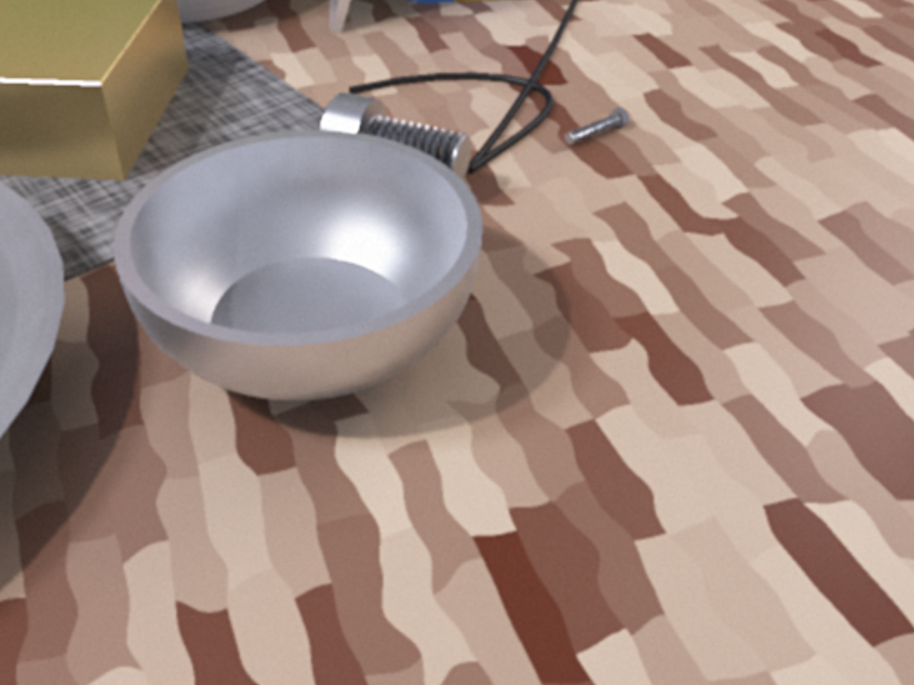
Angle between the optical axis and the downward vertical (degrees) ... 47
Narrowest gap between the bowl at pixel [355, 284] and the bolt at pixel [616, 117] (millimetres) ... 102
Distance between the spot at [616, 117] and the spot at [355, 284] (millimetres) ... 156
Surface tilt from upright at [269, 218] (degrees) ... 36
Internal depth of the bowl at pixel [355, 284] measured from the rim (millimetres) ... 36
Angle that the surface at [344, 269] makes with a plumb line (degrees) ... 89
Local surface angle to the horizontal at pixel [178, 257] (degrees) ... 60
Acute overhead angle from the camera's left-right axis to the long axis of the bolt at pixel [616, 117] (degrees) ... 38
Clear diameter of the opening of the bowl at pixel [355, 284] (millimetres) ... 97
